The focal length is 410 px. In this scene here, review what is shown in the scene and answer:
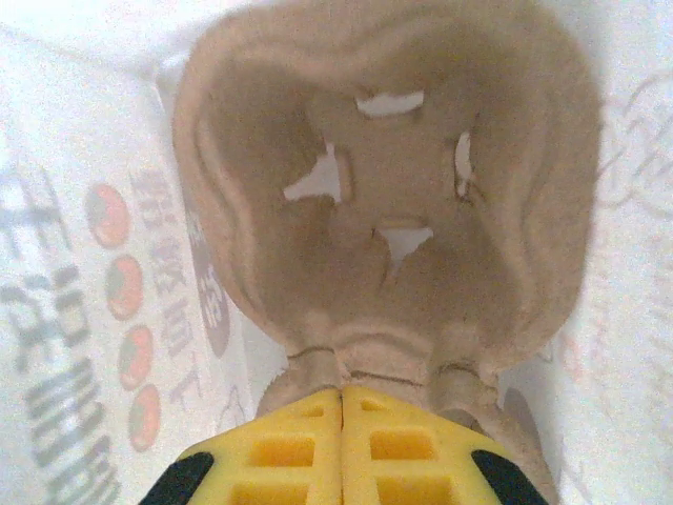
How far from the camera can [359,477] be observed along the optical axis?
5.7 cm

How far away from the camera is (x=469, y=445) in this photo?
0.06 metres

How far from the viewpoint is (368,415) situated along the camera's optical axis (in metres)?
0.08

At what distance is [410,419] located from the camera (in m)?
0.07

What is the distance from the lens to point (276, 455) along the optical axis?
0.235ft

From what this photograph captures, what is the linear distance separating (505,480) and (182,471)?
4.5 centimetres

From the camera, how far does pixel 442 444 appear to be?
0.07m

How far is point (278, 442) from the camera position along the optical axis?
0.07 metres

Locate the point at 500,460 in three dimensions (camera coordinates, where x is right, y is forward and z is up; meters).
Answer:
(0.024, 0.060, -0.031)

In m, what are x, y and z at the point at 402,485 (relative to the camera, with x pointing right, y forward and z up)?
(0.009, 0.059, -0.034)

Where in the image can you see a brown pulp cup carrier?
(389, 209)

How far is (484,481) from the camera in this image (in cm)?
5.5
